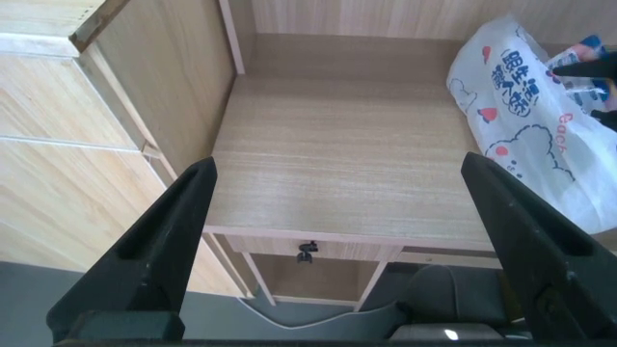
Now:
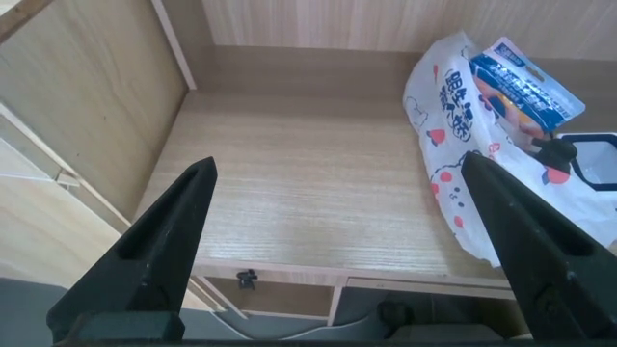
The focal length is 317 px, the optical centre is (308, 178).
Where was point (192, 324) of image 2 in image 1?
[218, 313]
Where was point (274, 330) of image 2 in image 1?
[302, 315]
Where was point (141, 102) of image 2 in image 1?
[202, 83]
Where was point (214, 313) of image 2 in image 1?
[242, 300]
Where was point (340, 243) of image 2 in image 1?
[401, 214]
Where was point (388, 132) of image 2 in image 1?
[435, 113]
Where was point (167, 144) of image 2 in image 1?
[222, 124]
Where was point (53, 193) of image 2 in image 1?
[133, 165]
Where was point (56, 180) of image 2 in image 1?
[142, 151]
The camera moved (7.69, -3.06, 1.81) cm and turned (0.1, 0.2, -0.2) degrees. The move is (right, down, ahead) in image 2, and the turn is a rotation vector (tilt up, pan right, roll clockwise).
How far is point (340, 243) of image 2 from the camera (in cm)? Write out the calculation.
In image 1: (401, 214)
Lens distortion: small
With the camera's turn undone = (401, 214) rotated by (-0.1, -0.2, 0.2) degrees = (400, 215)
Disparity in x = 400 - 340 = 60 px
Pixels from centre = 400 - 308 = 92 px
Depth = (focal length · move right - pixels from centre · move ahead) / disparity = (317 · 7.69 - 92 · 1.81) / 60 = (2437.73 - 166.52) / 60 = 2271.21 / 60 = 37.9 cm
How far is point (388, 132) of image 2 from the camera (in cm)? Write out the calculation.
In image 1: (435, 113)
Lens distortion: small
With the camera's turn undone = (435, 113) rotated by (-0.1, -0.2, 0.2) degrees = (434, 114)
Disparity in x = 434 - 388 = 46 px
Pixels from centre = 434 - 308 = 126 px
Depth = (focal length · move right - pixels from centre · move ahead) / disparity = (317 · 7.69 - 126 · 1.81) / 46 = (2437.73 - 228.06) / 46 = 2209.67 / 46 = 48.0 cm
